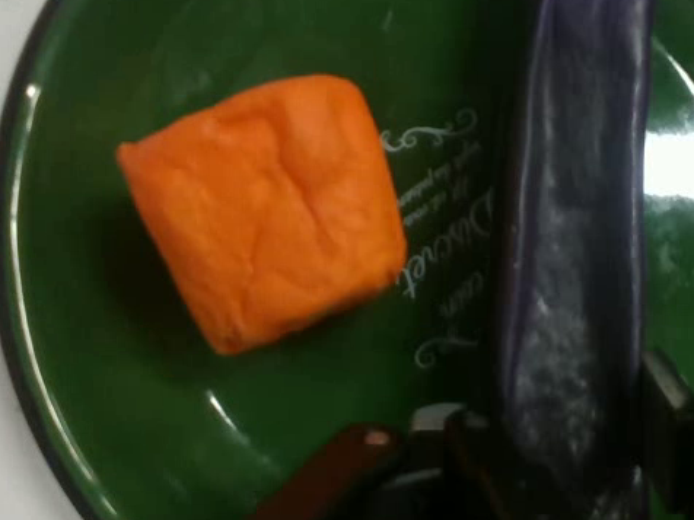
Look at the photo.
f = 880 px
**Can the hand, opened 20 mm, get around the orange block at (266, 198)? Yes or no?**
No.

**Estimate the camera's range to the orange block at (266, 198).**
6.9 in, roughly.

